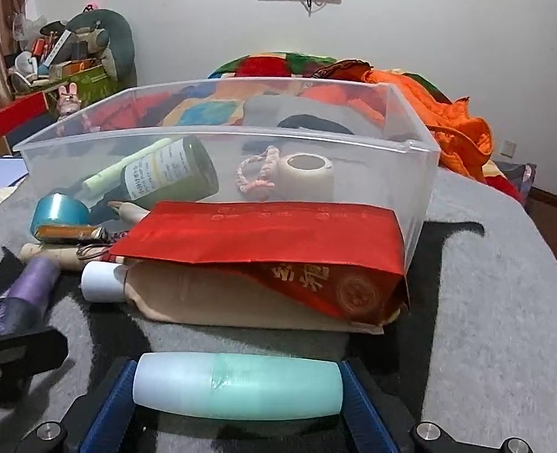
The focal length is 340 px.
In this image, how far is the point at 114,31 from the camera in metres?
1.53

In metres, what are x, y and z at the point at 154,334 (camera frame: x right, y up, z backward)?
(-0.055, -0.048, -0.138)

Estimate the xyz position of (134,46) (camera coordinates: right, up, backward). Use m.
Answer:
(-0.804, 1.114, -1.678)

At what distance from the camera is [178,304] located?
141 mm

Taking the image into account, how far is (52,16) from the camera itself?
1.50 metres

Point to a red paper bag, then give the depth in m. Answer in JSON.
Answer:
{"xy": [269, 245], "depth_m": 0.131}

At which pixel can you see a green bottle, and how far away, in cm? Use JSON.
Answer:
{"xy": [171, 174], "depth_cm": 17.1}

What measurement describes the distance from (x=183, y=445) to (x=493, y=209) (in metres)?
0.28

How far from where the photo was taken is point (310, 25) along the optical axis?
151.5 centimetres

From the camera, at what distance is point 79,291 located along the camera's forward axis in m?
0.16

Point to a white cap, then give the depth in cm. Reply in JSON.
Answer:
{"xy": [103, 283], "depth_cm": 14.2}

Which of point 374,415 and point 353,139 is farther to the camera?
point 353,139

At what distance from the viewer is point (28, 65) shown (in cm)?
144.0

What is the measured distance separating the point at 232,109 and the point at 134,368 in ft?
0.83

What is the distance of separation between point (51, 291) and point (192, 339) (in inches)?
3.60

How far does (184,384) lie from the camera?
0.10 metres

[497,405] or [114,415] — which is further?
[497,405]

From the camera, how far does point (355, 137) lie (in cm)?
14.2

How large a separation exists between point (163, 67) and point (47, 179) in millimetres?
1880

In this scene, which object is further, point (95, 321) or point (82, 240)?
point (82, 240)

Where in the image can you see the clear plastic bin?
(416, 223)
